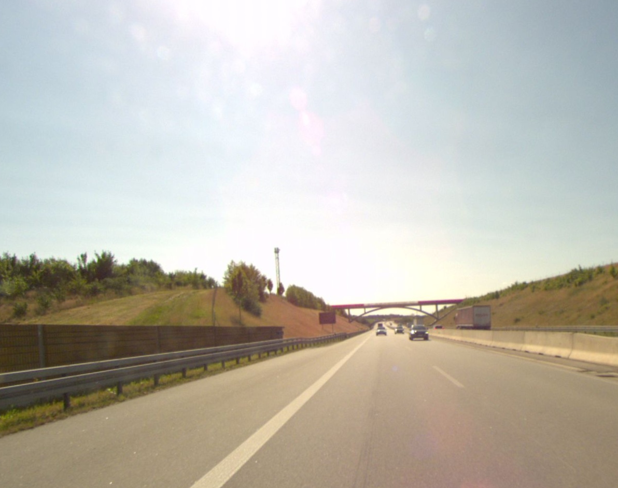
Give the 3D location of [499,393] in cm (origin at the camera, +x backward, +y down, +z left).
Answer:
(-959, 328, -425)

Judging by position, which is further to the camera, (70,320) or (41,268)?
(41,268)

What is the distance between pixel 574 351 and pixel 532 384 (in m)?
6.89

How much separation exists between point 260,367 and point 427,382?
990 centimetres

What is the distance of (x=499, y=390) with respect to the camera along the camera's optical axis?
9981 mm

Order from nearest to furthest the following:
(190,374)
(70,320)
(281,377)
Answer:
(281,377)
(190,374)
(70,320)

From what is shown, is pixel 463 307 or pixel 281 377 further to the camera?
pixel 463 307

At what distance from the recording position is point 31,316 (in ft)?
157

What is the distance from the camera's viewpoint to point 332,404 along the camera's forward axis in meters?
9.66

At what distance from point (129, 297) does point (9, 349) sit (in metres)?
52.5

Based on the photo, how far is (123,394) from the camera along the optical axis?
530 inches

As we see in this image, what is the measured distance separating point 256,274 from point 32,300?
28.6 metres

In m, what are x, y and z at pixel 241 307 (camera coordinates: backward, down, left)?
(-50.56, 6.92, 6.60)

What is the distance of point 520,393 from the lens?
373 inches

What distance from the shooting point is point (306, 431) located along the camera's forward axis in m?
7.28

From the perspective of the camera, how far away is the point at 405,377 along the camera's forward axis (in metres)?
13.6

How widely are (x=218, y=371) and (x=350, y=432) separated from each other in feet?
42.1

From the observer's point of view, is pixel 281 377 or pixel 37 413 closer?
pixel 37 413

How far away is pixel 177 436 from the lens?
7542 mm

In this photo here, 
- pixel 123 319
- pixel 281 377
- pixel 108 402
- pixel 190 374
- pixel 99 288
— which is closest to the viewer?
pixel 108 402

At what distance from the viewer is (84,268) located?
70783mm

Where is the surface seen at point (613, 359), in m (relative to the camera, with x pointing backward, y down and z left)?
(-12.89, 3.43, -9.38)

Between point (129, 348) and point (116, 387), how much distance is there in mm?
3702
